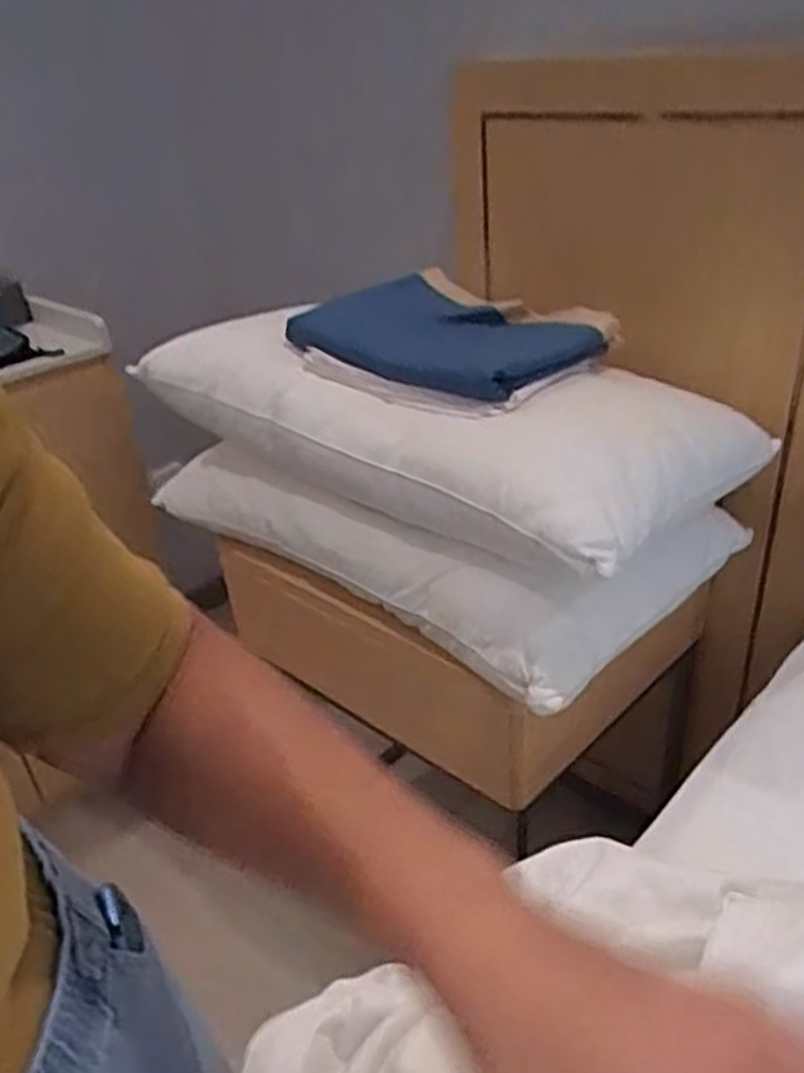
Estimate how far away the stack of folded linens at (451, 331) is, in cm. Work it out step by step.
Edges: (286, 340), (615, 323)
Actual size: about 39.5 cm
Size in the image = sqrt((615 - 286)^2 + (340 - 323)^2) = 329 px
Focal length: about 840 px
Distance = focal length * actual size / size in the image = 840 * 39.5 / 329 = 100.9 cm
